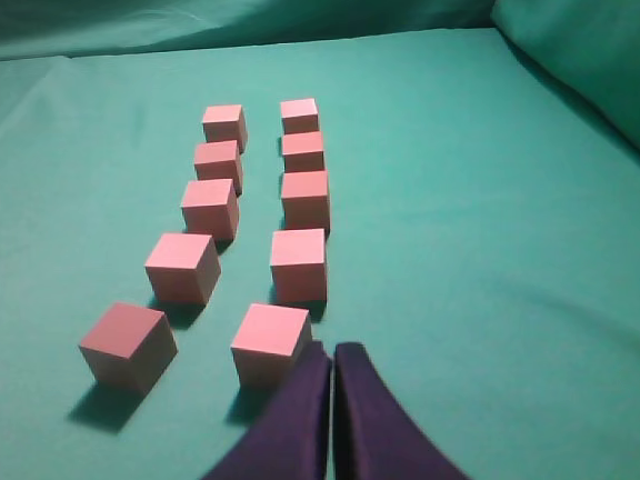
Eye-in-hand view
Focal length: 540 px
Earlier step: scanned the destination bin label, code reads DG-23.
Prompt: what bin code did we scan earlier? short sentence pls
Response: The scanned bin code was DG-23.

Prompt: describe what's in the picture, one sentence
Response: Pinkish-red cubes are lined up on a green surface, with dark gripper fingers at the bottom edge.

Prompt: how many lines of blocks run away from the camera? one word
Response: Two

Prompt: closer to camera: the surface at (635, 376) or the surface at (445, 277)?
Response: the surface at (635, 376)

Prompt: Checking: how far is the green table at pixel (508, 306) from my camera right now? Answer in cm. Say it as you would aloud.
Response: thirty-one centimetres

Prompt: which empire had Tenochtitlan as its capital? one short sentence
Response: Tenochtitlan was the capital of the Aztec Empire.

